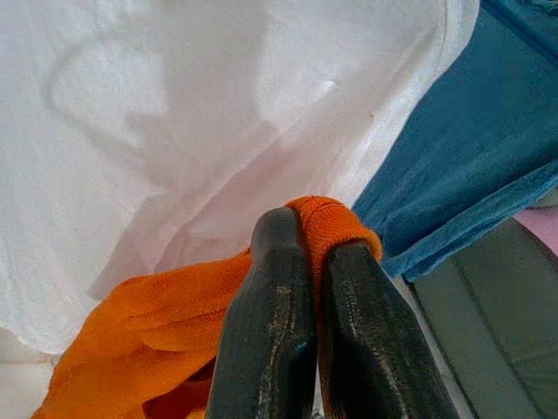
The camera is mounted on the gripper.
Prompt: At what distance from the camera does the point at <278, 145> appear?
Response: roughly 237 millimeters

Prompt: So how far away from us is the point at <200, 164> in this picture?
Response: roughly 254 millimeters

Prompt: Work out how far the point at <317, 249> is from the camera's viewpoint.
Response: roughly 78 millimeters

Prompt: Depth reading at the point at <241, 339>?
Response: roughly 59 millimeters

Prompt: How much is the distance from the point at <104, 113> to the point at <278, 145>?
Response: roughly 124 millimeters

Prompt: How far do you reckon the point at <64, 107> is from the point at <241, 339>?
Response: roughly 251 millimeters

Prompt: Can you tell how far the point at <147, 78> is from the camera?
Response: roughly 227 millimeters

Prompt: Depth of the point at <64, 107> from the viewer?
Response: roughly 242 millimeters

